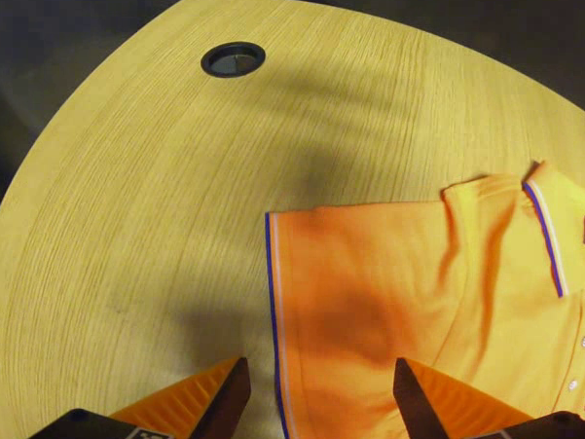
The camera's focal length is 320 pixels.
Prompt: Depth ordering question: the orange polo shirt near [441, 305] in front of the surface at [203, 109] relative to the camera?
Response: Yes.

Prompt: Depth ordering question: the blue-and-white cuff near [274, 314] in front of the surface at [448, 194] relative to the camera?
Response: Yes.

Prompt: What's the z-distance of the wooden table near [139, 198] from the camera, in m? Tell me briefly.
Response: The distance between the lens and the wooden table near [139, 198] is 0.188 meters.

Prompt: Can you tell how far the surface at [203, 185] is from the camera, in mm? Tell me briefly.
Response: From the viewpoint of this photo, the surface at [203, 185] is 192 millimeters away.

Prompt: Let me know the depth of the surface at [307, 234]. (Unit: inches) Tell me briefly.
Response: The distance between the lens and the surface at [307, 234] is 7.2 inches.

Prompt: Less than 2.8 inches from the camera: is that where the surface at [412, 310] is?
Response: No.

